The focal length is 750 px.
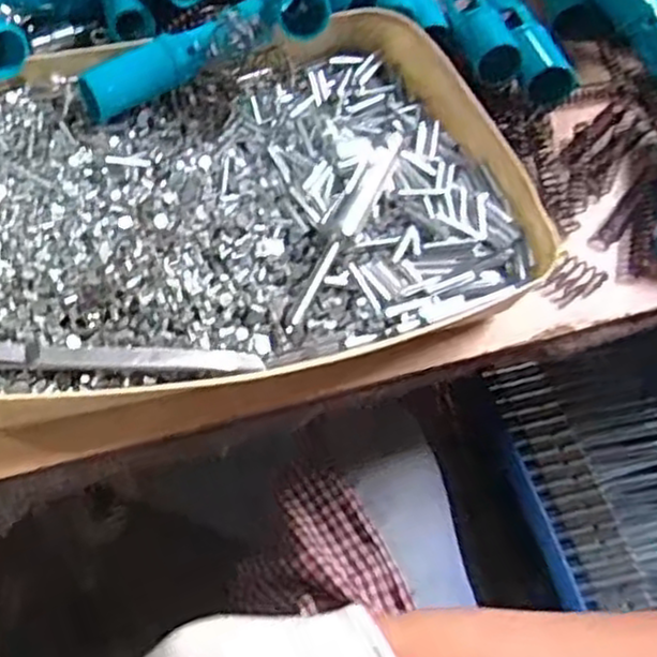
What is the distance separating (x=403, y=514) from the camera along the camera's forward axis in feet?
1.78

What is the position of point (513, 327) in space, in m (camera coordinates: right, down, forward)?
(0.098, -0.003, 0.459)

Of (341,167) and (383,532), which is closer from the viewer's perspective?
(341,167)

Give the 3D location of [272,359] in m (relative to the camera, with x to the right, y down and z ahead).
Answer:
(-0.029, 0.014, 0.366)

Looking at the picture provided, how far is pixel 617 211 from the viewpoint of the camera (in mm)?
522

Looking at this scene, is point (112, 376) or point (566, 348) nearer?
point (112, 376)

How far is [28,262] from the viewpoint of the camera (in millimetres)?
346

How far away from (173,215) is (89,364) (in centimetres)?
10.0

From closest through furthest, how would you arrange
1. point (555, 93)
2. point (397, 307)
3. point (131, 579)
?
point (397, 307), point (555, 93), point (131, 579)

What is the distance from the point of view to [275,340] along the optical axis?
0.37 metres

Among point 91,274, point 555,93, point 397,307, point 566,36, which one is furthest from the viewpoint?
point 566,36

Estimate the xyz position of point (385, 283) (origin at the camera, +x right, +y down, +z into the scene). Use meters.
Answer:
(0.025, -0.025, 0.403)

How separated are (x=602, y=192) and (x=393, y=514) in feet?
0.82

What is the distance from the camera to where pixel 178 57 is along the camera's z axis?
41.1cm

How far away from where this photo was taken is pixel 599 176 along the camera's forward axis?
525 millimetres

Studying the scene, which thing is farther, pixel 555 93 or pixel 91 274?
pixel 555 93

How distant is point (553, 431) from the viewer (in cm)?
69.3

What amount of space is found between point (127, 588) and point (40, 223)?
0.61m

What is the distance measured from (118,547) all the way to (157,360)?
0.60 meters

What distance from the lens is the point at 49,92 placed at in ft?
1.36

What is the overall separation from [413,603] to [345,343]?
0.680 ft

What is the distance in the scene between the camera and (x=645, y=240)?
516 millimetres

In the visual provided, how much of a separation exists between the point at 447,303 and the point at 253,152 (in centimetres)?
14.0
